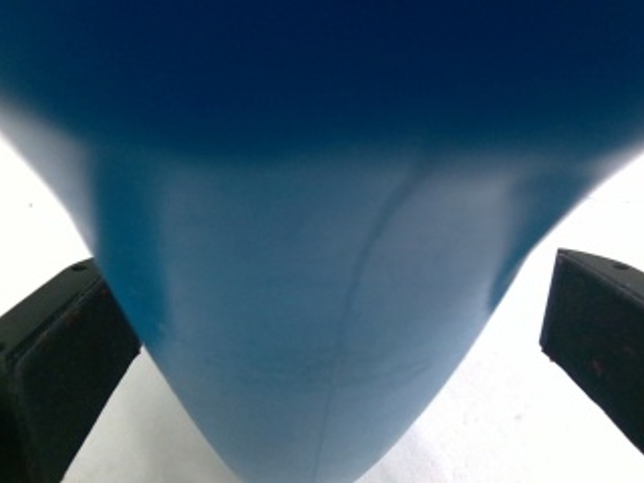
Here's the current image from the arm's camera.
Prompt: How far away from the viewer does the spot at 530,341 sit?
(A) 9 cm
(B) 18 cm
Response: (B) 18 cm

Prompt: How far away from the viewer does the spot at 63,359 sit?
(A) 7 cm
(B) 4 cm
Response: (A) 7 cm

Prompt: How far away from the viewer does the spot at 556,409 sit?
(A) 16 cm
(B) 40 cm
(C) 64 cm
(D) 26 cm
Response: (A) 16 cm

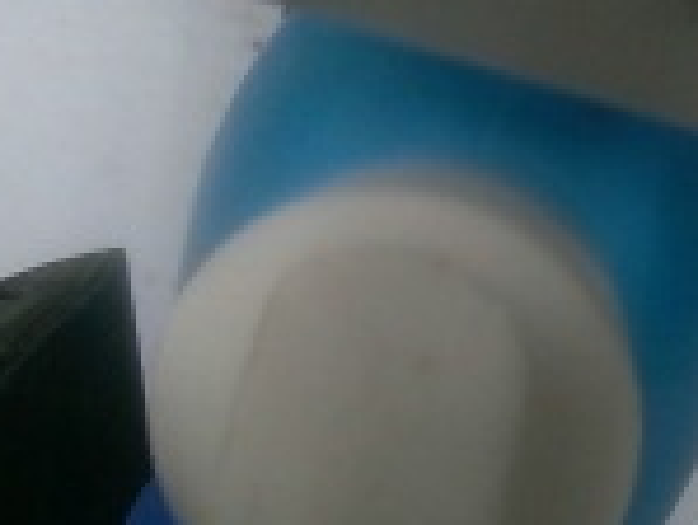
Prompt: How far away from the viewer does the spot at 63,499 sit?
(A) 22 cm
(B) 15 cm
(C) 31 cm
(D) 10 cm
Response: (D) 10 cm

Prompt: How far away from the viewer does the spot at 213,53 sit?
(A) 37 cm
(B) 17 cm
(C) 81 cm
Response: (A) 37 cm

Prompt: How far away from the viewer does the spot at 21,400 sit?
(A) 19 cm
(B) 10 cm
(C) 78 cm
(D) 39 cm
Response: (B) 10 cm

